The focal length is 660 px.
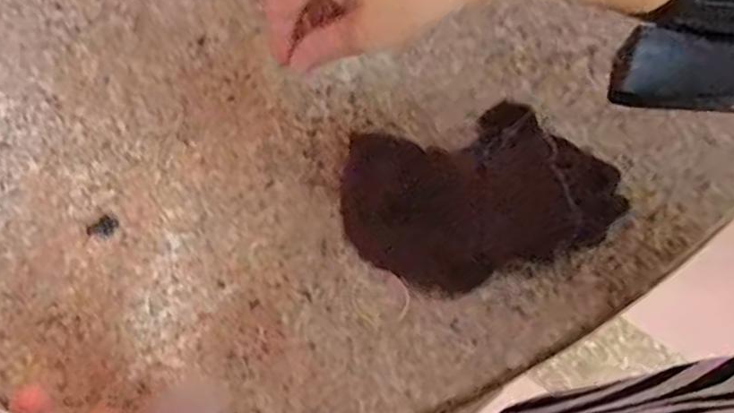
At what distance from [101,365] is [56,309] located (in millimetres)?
46

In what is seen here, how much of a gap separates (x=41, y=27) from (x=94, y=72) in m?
0.06

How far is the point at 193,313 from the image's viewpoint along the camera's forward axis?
1.217ft

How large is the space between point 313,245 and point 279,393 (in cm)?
9.3

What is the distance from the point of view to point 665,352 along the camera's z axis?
151.1 centimetres

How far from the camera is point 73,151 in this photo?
1.353ft

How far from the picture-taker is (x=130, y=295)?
1.221 feet

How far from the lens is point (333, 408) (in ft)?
1.17

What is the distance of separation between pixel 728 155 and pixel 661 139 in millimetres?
44

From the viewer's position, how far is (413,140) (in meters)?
0.44

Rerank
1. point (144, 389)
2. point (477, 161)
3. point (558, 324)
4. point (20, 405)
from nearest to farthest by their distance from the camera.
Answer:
point (20, 405)
point (144, 389)
point (558, 324)
point (477, 161)

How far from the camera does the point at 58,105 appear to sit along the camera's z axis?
427 mm

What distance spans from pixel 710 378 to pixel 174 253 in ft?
0.93

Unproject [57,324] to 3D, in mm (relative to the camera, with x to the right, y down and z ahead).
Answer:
(-182, 69, 359)

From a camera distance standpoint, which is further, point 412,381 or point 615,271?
point 615,271

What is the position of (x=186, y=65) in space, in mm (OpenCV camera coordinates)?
(-125, -95, 450)

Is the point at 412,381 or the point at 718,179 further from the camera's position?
the point at 718,179

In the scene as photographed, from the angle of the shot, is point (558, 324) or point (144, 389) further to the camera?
point (558, 324)

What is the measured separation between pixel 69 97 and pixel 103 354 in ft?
0.60

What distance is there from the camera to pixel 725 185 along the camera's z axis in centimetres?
45.2

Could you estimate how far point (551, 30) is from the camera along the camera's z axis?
19.51 inches

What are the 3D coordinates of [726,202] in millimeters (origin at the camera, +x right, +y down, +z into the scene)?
(217, 1, 448)

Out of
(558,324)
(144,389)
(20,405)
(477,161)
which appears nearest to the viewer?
(20,405)
